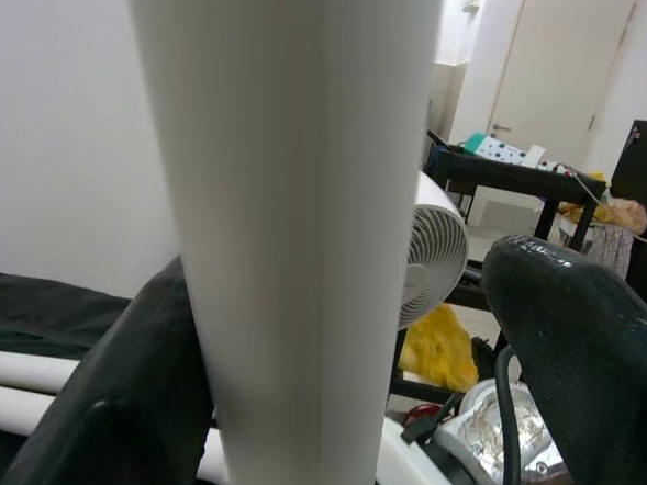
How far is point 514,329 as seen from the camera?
8.9cm

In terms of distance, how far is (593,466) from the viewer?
0.214ft

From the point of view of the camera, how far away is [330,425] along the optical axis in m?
0.071

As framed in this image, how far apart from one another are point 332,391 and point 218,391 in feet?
0.060

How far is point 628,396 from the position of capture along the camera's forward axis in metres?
0.058

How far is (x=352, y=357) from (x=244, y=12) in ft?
0.157

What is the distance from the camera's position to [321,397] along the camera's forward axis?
2.65 inches

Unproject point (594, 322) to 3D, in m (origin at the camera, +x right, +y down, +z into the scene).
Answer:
(0.040, 0.012, 0.066)

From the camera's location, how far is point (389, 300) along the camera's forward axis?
0.067m

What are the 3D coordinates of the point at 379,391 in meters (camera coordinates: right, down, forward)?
(0.010, 0.026, 0.077)

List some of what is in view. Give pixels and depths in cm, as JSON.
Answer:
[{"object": "leg", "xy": [291, 247], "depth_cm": 5.7}]

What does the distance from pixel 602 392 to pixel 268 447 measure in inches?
2.01

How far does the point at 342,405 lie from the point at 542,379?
3.7 centimetres

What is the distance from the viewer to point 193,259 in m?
0.061

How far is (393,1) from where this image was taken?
5.2 centimetres
